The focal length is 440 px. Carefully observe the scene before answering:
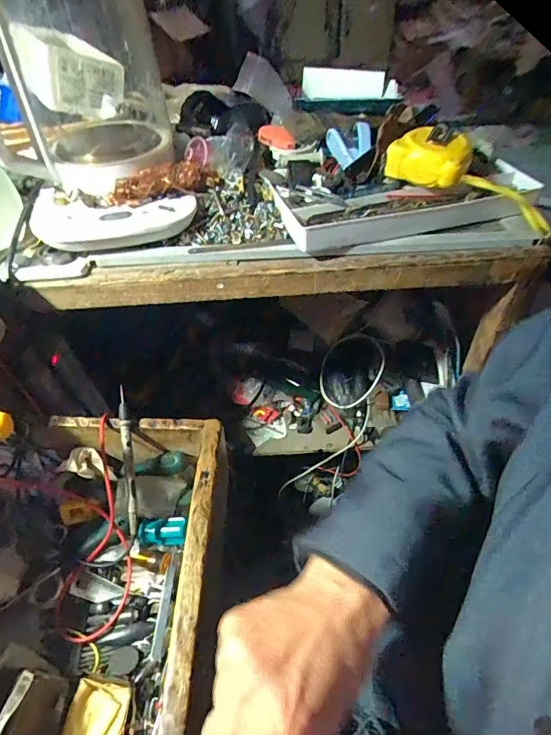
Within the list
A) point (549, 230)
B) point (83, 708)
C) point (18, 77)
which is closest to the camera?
point (83, 708)

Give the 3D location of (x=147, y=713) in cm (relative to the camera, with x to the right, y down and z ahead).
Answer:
(-11.1, 30.0, 37.1)

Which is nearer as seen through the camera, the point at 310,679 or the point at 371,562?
the point at 310,679

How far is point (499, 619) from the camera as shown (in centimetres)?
25.2

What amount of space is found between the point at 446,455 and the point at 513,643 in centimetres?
14.7

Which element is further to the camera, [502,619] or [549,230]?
[549,230]

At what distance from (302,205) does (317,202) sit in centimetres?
1.6

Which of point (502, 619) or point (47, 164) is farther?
point (47, 164)

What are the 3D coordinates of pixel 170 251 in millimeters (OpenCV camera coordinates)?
(-109, -120, 457)

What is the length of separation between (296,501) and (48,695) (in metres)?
0.62

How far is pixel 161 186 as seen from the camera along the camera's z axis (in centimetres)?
47.0

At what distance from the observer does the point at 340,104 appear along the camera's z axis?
0.52 m

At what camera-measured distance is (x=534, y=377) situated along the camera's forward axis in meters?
0.29

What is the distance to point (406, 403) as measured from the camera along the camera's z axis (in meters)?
0.74

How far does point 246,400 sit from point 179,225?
1.230 ft

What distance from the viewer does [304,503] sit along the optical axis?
0.93 metres

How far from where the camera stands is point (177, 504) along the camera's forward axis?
471mm

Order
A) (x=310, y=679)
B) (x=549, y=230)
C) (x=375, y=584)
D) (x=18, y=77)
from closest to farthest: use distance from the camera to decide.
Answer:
1. (x=310, y=679)
2. (x=375, y=584)
3. (x=18, y=77)
4. (x=549, y=230)

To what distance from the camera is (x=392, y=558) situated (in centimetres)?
29.4

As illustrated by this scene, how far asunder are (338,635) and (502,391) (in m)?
0.20

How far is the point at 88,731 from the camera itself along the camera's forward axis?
0.35 m

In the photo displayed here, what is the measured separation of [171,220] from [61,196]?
0.430 feet

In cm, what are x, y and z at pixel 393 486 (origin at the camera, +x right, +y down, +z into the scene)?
(9.3, 9.4, 34.1)
